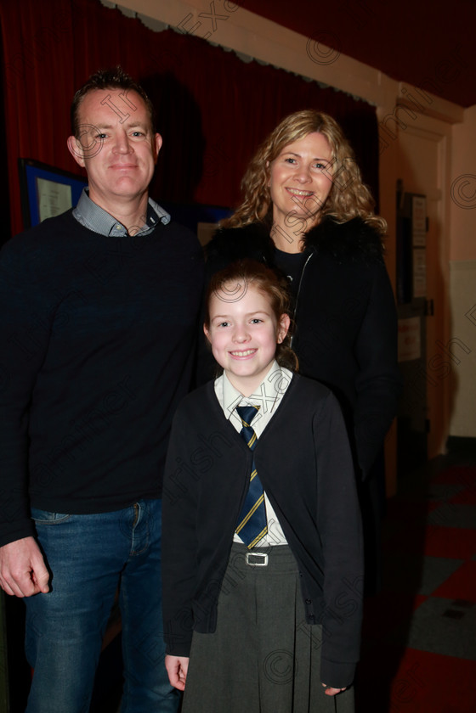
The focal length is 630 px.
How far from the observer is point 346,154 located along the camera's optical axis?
1609 millimetres

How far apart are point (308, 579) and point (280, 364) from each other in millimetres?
482

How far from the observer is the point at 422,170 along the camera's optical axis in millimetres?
5195

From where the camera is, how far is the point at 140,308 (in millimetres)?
1453

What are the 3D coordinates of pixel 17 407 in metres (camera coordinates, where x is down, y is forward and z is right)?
(0.11, 1.38, -0.48)

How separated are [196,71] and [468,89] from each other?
2.95 meters

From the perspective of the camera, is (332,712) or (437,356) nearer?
(332,712)

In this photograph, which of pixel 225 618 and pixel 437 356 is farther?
pixel 437 356

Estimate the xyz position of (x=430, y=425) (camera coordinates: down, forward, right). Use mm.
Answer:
(590, 5387, 1640)

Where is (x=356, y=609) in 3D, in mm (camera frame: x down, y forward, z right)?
(496, 1241, 233)

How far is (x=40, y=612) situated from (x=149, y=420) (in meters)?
0.49

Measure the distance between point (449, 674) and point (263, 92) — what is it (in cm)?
280

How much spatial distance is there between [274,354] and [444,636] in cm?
189

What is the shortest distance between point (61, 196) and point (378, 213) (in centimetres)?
302

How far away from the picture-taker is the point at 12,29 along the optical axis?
209 centimetres

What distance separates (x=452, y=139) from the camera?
5.51m

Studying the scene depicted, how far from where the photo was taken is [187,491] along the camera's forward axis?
4.45ft

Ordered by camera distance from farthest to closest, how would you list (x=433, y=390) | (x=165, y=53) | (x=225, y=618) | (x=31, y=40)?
(x=433, y=390)
(x=165, y=53)
(x=31, y=40)
(x=225, y=618)

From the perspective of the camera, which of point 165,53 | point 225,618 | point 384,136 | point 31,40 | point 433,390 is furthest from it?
point 433,390

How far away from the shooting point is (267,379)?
4.50 ft

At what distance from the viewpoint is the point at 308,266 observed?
1567 mm

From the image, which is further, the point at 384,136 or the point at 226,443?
the point at 384,136

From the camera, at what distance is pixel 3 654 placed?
173 cm
